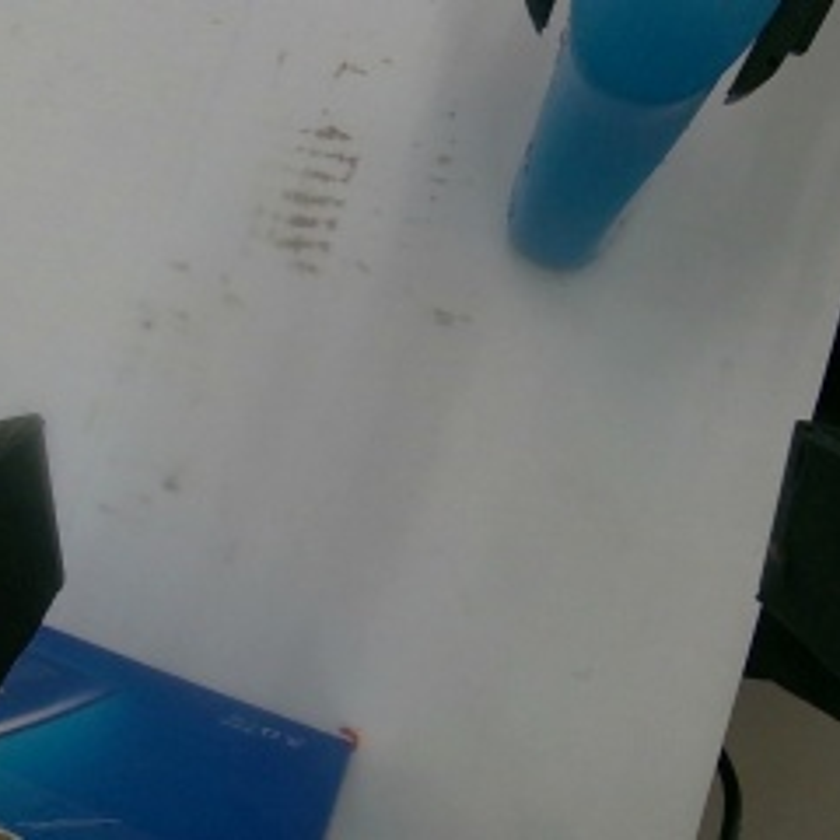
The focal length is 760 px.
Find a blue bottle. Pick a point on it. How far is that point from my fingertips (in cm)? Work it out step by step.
Where the fingertips would meet: at (397, 471), depth ≈ 11.4 cm
Blue bottle: at (649, 50), depth ≈ 19.0 cm
Ahead = object depth - fingertip depth = 19.0 - 11.4 = 7.6 cm
Right of the fingertips ≈ 7.0 cm
Down from the fingertips ≈ -10.1 cm
Straight-line distance = √(ahead² + right² + down²) = √(7.6² + 7.0² + (-10.1)²) = 14.4 cm
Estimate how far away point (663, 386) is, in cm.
32.9
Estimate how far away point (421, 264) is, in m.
0.347
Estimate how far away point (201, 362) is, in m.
0.352
